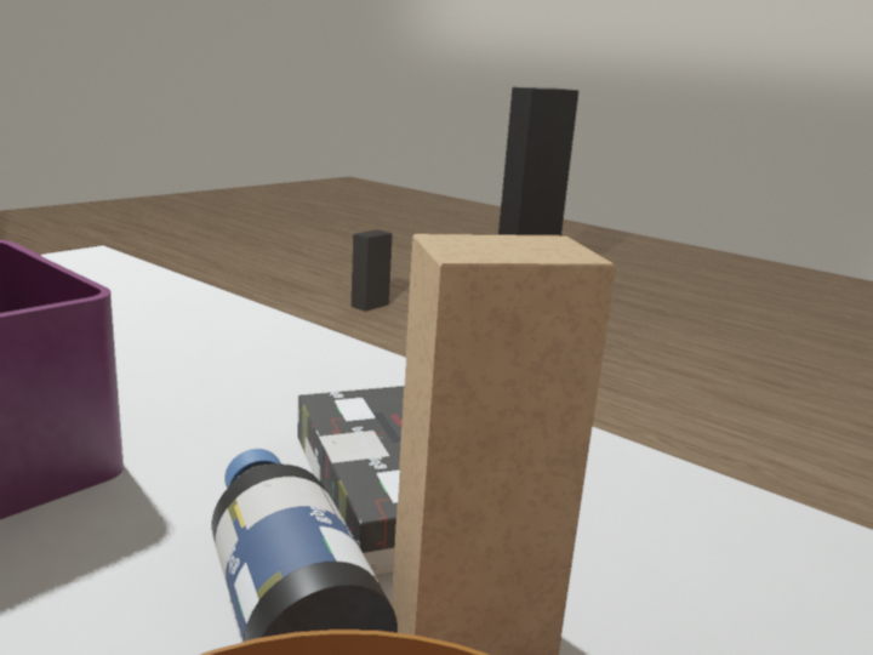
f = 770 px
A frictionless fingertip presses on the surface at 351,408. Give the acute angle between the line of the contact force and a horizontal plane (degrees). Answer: around 90 degrees
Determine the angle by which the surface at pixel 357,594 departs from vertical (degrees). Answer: around 0 degrees
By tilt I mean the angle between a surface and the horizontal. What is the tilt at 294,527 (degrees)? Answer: around 6 degrees
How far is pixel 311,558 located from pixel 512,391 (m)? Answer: around 0.102 meters
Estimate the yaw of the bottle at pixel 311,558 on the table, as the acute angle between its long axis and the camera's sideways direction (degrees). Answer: around 66 degrees
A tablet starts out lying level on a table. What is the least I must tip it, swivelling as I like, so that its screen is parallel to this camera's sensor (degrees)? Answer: around 71 degrees
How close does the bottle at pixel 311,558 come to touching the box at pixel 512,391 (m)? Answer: around 0.005 meters
